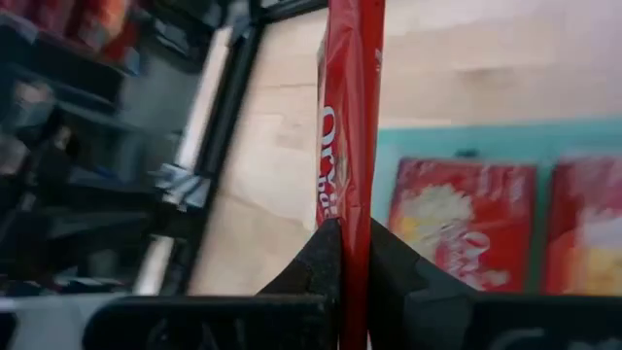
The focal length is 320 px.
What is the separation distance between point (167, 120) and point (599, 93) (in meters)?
3.351

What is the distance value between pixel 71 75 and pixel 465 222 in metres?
3.718

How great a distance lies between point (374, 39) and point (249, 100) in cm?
46.1

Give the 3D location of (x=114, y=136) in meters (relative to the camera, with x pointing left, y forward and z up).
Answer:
(1.810, 2.849, 0.373)

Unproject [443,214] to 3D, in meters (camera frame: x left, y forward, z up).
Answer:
(-0.097, 0.232, -0.027)

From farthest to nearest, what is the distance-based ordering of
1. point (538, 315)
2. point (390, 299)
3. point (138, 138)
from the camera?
point (138, 138), point (390, 299), point (538, 315)

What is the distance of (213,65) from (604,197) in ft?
2.071

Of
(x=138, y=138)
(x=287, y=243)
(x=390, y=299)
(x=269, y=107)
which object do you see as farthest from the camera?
(x=138, y=138)

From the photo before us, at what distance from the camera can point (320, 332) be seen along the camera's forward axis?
36 mm

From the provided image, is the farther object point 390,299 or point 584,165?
point 584,165

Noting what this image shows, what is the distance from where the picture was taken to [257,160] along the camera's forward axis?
0.468 metres

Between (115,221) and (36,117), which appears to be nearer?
(115,221)

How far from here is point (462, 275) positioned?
0.706ft

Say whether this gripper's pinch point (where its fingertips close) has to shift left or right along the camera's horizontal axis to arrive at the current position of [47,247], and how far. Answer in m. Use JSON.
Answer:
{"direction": "left", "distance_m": 0.189}

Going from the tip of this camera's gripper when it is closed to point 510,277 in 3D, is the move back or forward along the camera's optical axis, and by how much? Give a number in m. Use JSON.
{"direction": "forward", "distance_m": 0.089}

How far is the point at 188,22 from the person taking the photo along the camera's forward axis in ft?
8.387

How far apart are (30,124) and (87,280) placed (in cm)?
261.3

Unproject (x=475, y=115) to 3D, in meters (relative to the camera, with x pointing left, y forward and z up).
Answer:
(-0.141, 0.271, 0.054)

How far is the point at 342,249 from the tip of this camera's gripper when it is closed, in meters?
0.027

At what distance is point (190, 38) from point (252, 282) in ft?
8.832

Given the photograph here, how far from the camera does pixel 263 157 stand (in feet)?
1.504

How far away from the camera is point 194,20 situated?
259.9 cm

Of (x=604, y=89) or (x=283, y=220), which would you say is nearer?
(x=604, y=89)

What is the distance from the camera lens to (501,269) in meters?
0.202

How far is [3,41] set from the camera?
9.050 feet

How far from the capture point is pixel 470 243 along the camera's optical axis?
0.216 m

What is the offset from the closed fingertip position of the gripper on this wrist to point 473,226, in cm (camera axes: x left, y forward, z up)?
(-10.1, 10.8, -1.5)
